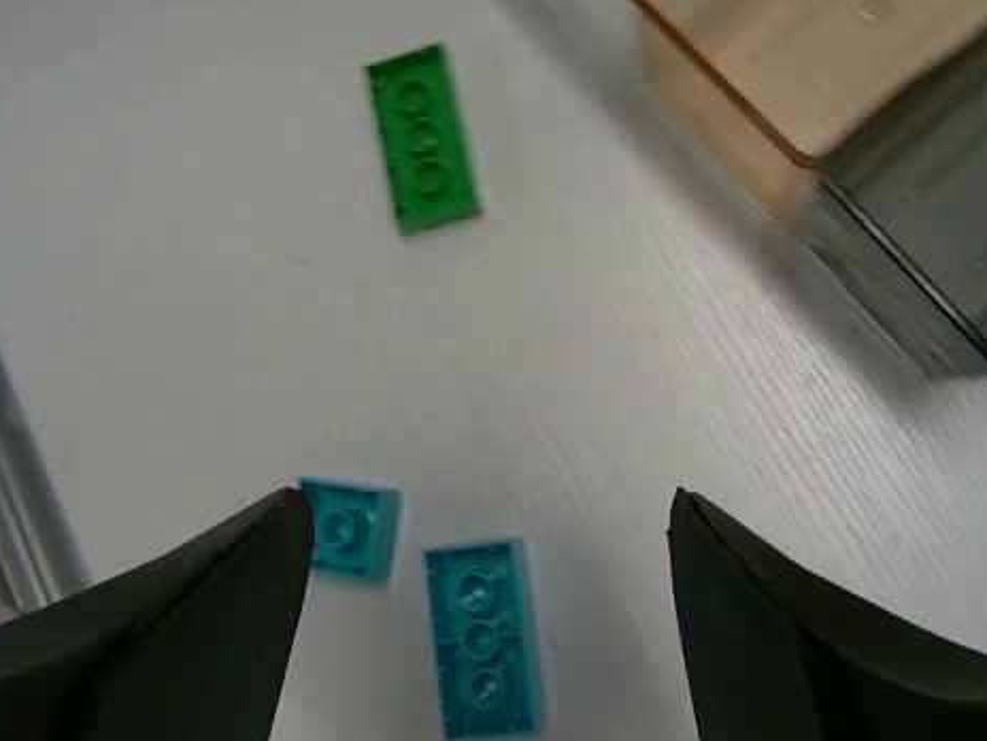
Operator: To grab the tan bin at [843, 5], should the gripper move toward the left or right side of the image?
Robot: right
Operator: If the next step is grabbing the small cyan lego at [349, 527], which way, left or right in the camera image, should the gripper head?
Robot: left
